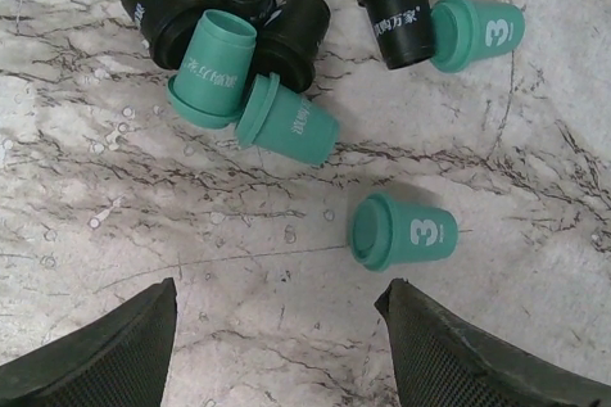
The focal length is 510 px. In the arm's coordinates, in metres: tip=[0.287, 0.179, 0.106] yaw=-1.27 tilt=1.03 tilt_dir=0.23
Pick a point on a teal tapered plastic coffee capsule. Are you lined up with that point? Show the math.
Teal tapered plastic coffee capsule: pixel (393, 231)
Where the gripper would land if lowered straight down: (253, 301)
Error right in the image ≈ 0.058 m
Error up in the image ≈ 0.029 m
Image right, in the arm's axes = (cos(yaw), sin(yaw)) = (cos(-1.27), sin(-1.27)) = (0.296, -0.955)
Image up, in the arm's axes = (-sin(yaw), cos(yaw)) = (0.955, 0.296)
Move = error right × image right + error up × image up = 0.058 × (0.296, -0.955) + 0.029 × (0.955, 0.296) = (0.045, -0.047) m
Goal = tip + move = (0.287, 0.179) + (0.045, -0.047) = (0.332, 0.132) m
Length of the move = √(0.045² + (-0.047)²) = 0.065 m
Lined up (within 0.02 m)? 0.065 ≥ 0.02, so no
